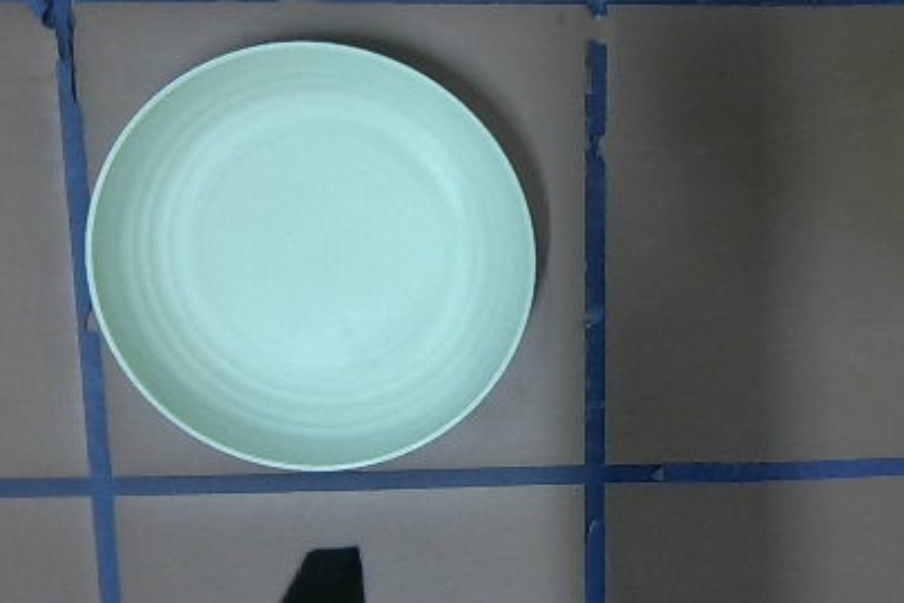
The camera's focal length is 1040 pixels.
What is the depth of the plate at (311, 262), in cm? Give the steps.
True span ≈ 20.1 cm
Opposite edges: (88, 255), (534, 255)
Apparent span = 534 - 88 = 446 px
Depth = focal length * true span / apparent span = 1040 * 20.1 / 446 = 46.9 cm
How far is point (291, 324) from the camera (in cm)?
49.7
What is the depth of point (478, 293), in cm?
49.9
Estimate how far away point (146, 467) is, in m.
0.51
